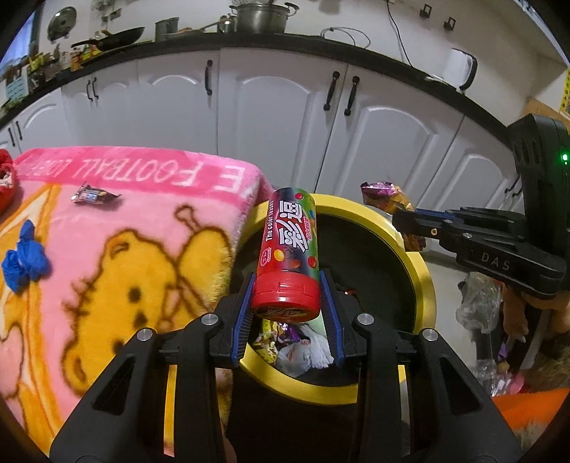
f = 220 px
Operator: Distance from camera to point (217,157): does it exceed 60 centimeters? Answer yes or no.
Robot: No
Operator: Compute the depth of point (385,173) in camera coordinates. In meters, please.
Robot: ~0.678 meters
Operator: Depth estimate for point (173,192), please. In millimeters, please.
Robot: ~216 millimeters
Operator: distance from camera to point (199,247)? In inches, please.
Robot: ~6.9 inches
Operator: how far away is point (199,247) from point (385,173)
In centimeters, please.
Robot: ~68.0 centimeters
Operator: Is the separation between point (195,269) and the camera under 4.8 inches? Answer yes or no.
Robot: No
